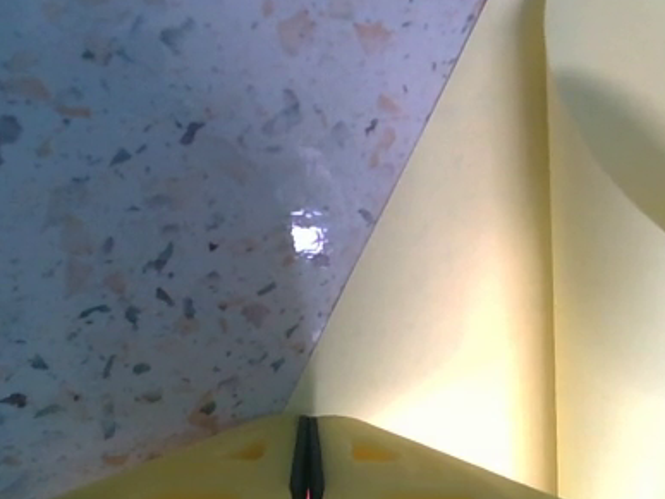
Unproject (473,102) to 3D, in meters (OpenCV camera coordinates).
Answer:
(0.017, -0.018, 0.080)

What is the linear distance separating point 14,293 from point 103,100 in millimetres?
21

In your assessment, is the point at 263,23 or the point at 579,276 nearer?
the point at 263,23

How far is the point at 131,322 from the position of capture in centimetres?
7.3

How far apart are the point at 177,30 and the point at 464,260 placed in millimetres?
51

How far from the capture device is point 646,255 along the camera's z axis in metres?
0.097

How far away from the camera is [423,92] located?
76mm

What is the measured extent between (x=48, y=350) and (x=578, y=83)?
0.071 metres

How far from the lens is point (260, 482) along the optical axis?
0.071 metres

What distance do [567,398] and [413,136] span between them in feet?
0.195

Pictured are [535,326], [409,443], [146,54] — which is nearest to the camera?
[146,54]

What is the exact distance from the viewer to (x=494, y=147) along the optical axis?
8.5 centimetres

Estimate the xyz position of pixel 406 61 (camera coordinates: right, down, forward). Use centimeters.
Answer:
(0.8, -2.1, 7.3)

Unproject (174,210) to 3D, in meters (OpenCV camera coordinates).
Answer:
(-0.016, -0.004, 0.069)

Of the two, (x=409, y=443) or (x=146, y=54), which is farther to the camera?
(x=409, y=443)

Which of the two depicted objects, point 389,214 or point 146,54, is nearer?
point 146,54

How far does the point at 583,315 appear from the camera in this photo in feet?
0.339

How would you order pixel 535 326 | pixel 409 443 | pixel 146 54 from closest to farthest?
pixel 146 54
pixel 409 443
pixel 535 326

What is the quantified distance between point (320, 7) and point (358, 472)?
49mm

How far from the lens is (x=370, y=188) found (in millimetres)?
80

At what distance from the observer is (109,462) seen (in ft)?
0.266

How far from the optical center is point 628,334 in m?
0.104

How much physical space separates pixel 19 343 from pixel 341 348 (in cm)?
4.0
